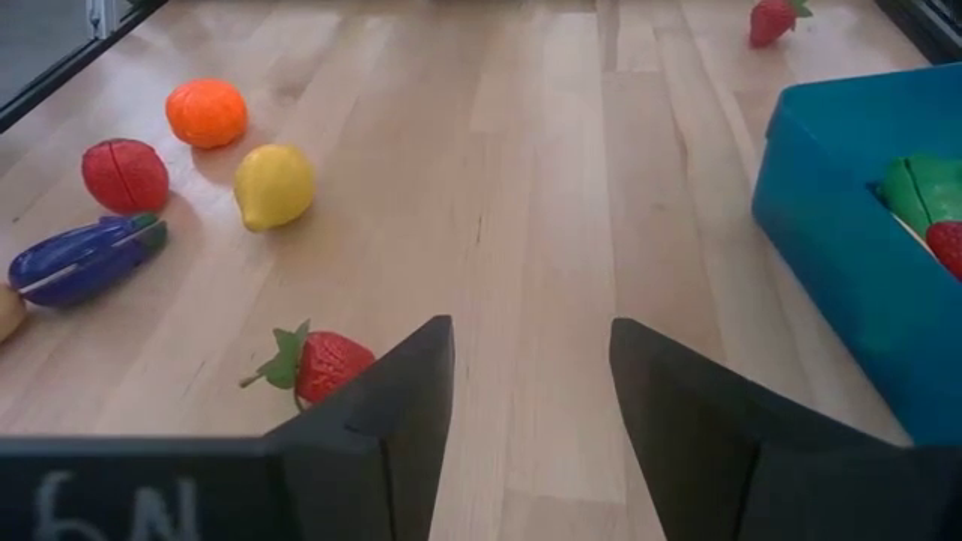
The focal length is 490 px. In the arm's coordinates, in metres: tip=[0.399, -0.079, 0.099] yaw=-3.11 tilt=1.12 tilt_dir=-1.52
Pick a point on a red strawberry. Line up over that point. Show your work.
Red strawberry: at (937, 233)
Spot straight below the gripper: (517, 510)
Gap right in the picture ≈ 0.190 m
Gap up in the picture ≈ 0.099 m
Picture right, in the arm's axes = (cos(yaw), sin(yaw)) = (cos(-3.11), sin(-3.11)) = (-1.000, -0.032)
Picture up, in the arm's axes = (-sin(yaw), cos(yaw)) = (0.032, -1.000)
Move = gap right × picture right + gap up × picture up = 0.190 × (-1.000, -0.032) + 0.099 × (0.032, -1.000) = (-0.187, -0.105) m
New position = tip + move = (0.399, -0.079) + (-0.187, -0.105) = (0.212, -0.184) m
Distance to move = √((-0.187)² + (-0.105)²) = 0.214 m
Lined up before moving (within 0.02 m)? 0.214 ≥ 0.02, so no
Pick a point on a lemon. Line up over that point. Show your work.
Lemon: at (275, 172)
Spot straight below the gripper: (517, 510)
Gap right in the picture ≈ -0.129 m
Gap up in the picture ≈ 0.164 m
Picture right, in the arm's axes = (cos(yaw), sin(yaw)) = (cos(-3.11), sin(-3.11)) = (-1.000, -0.032)
Picture up, in the arm's axes = (-sin(yaw), cos(yaw)) = (0.032, -1.000)
Move = gap right × picture right + gap up × picture up = -0.129 × (-1.000, -0.032) + 0.164 × (0.032, -1.000) = (0.134, -0.160) m
New position = tip + move = (0.399, -0.079) + (0.134, -0.160) = (0.533, -0.239) m
Distance to move = √(0.134² + (-0.160)²) = 0.209 m
Lined up before moving (within 0.02 m)? 0.209 ≥ 0.02, so no
